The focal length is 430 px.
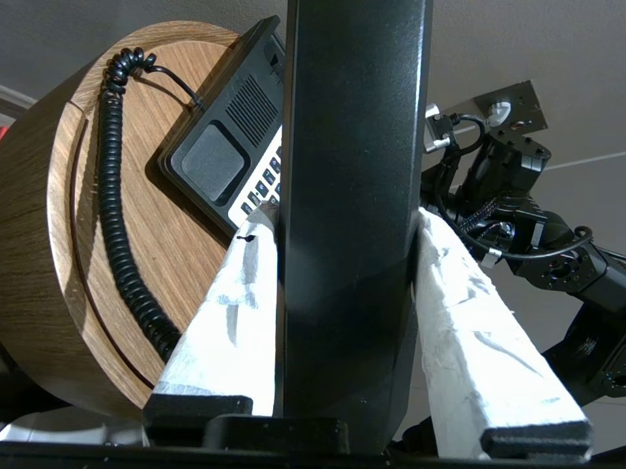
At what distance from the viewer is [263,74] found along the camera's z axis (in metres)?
0.416

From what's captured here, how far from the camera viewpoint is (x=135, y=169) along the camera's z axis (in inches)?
13.34

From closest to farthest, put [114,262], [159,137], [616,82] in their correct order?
[114,262], [159,137], [616,82]

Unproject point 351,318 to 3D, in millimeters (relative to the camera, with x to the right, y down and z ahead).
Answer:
(11, 25, 126)

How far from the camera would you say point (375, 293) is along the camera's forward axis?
0.409ft

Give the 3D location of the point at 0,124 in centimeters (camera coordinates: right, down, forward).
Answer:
(-57.8, -20.3, 76.4)

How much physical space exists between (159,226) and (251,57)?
0.185 meters

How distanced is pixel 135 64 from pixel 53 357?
0.236 metres

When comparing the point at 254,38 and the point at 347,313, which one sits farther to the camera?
the point at 254,38

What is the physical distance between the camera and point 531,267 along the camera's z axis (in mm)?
426

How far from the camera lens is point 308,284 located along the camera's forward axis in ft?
0.407

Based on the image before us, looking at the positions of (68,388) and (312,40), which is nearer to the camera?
(312,40)

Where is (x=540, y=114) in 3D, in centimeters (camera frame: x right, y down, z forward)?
(40.9, -21.7, 76.8)

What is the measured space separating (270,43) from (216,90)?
89 mm

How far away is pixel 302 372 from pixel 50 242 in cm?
22.5

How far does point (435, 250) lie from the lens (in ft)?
0.369

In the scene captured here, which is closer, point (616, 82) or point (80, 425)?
point (80, 425)

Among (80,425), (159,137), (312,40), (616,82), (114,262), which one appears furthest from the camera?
(616,82)

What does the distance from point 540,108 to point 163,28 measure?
65.7 centimetres

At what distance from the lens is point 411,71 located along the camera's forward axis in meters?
0.117

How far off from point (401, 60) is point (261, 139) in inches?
12.02

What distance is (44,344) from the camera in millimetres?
312

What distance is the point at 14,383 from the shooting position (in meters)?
0.745
